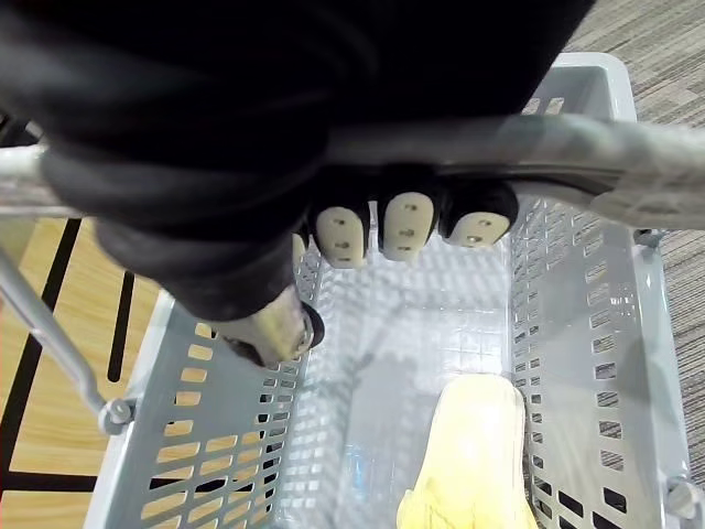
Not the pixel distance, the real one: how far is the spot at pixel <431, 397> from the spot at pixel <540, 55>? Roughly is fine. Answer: about 294 mm
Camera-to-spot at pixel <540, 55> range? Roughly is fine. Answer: about 55 mm
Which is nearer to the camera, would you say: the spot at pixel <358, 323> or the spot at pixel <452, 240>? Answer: the spot at pixel <452, 240>
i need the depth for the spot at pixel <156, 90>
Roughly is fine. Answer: about 42 mm
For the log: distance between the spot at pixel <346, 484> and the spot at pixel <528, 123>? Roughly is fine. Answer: about 320 mm
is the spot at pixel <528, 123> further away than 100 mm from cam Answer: no
